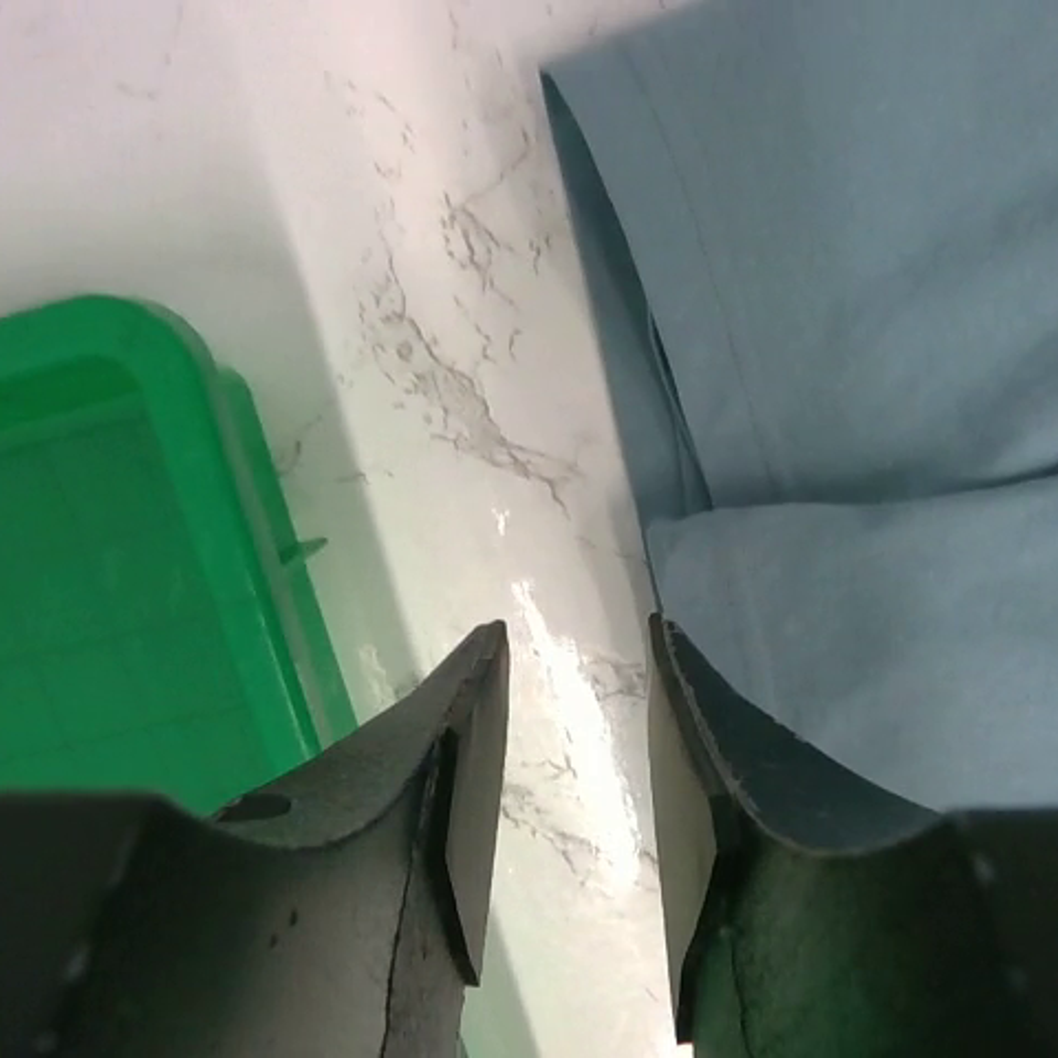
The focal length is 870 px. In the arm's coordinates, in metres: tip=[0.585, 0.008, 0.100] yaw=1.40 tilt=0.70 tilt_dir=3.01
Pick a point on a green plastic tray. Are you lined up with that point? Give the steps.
Green plastic tray: at (93, 616)
Going straight down, the gripper lands at: (588, 547)
Offset right in the image ≈ -0.136 m
Offset up in the image ≈ -0.018 m
Image right, in the arm's axes = (cos(yaw), sin(yaw)) = (cos(1.40), sin(1.40)) = (0.170, 0.985)
Image up, in the arm's axes = (-sin(yaw), cos(yaw)) = (-0.985, 0.170)
Move = offset right × image right + offset up × image up = -0.136 × (0.170, 0.985) + (-0.018) × (-0.985, 0.170) = (-0.005, -0.137) m
Goal = tip + move = (0.585, 0.008) + (-0.005, -0.137) = (0.580, -0.129) m
Distance to move = √((-0.005)² + (-0.137)²) = 0.137 m
Lined up (within 0.02 m)? 0.137 ≥ 0.02, so no
